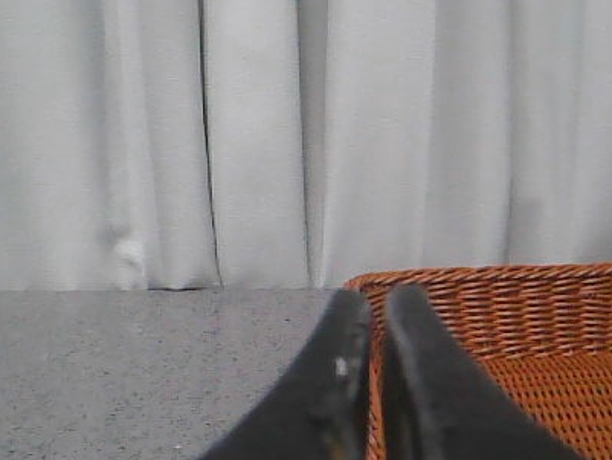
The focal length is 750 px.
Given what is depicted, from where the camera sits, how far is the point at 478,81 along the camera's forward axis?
2.086 feet

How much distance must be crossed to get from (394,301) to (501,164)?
1.893ft

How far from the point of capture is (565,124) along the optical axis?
2.126 ft

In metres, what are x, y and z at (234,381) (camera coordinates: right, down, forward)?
(-0.048, 0.103, 0.538)

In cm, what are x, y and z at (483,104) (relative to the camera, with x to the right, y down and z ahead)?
(15.5, -10.9, 64.2)

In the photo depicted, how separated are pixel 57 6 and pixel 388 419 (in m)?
0.602

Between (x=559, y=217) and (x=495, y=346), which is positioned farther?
(x=559, y=217)

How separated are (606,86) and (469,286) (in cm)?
22.5

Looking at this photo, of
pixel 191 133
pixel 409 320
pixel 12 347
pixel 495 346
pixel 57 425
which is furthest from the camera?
pixel 191 133

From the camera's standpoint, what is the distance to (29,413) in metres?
0.508

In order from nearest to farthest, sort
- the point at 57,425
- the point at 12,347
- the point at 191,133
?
the point at 57,425 < the point at 12,347 < the point at 191,133

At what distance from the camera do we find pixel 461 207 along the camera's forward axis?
2.185ft

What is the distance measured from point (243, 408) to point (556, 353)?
8.62 inches

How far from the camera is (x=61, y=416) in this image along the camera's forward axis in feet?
1.648

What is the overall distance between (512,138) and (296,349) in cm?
26.7

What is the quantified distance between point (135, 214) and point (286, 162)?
0.460 feet

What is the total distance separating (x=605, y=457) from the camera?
414 mm

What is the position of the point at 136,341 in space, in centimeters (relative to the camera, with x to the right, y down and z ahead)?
(-12.8, 8.4, 60.2)

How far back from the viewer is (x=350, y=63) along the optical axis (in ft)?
2.047

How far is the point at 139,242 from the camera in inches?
26.89

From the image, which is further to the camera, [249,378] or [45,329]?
[45,329]

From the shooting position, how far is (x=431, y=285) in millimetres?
532

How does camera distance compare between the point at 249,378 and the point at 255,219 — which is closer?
the point at 249,378
